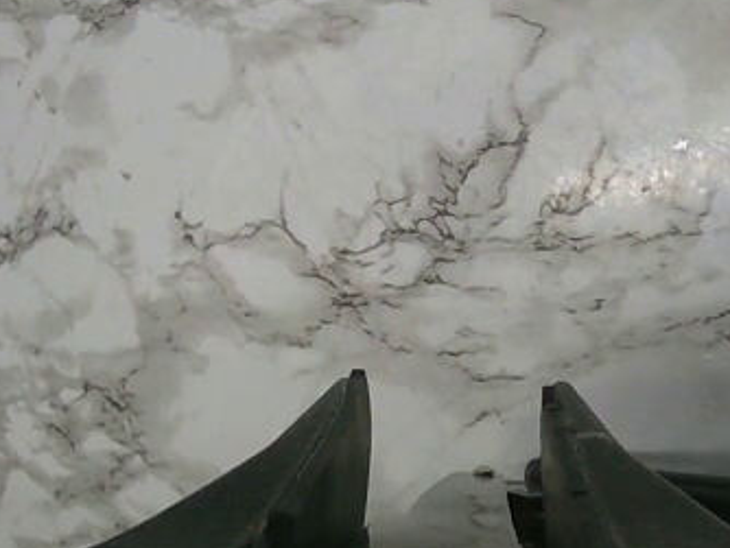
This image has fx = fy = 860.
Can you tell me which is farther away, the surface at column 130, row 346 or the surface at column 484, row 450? The surface at column 130, row 346.
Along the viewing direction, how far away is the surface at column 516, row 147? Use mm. 235 mm.
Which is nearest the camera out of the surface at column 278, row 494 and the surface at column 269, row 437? The surface at column 278, row 494.
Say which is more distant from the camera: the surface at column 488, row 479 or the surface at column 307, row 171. The surface at column 307, row 171.
